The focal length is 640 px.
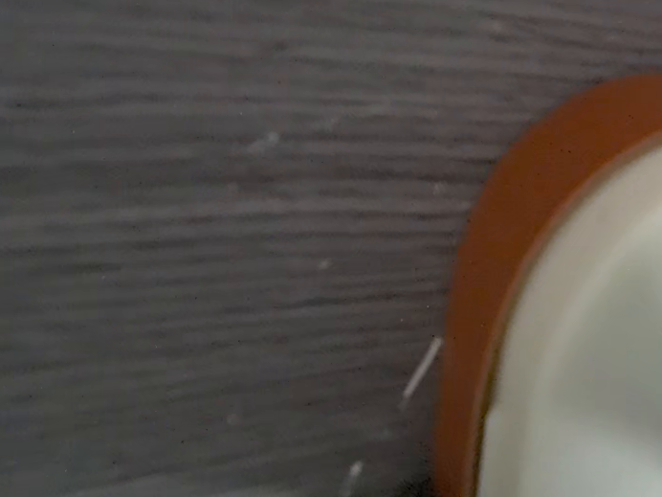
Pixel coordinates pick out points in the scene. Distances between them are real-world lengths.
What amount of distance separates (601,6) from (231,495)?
0.07 m

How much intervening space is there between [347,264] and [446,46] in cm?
2.7

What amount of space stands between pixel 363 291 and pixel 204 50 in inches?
1.23

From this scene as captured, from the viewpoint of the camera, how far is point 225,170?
0.07 m

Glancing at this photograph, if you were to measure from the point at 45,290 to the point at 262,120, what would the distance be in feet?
0.09

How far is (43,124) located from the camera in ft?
0.23

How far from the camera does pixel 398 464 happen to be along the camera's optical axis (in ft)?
0.32

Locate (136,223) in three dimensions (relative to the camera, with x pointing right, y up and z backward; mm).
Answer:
(-18, 3, -77)

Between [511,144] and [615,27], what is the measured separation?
0.062 feet

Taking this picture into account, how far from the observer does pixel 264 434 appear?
9.1cm

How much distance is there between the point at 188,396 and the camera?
87 mm

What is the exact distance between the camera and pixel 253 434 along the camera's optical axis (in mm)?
90

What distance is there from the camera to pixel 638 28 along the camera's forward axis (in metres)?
0.07

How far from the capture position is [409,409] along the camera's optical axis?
0.09 meters

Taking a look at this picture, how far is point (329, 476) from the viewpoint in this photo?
9.5 centimetres

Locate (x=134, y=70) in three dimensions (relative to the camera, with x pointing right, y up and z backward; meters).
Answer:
(-0.017, 0.016, -0.070)

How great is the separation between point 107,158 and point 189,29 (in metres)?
0.01

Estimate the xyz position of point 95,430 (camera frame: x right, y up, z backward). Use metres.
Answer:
(-0.023, -0.018, -0.087)
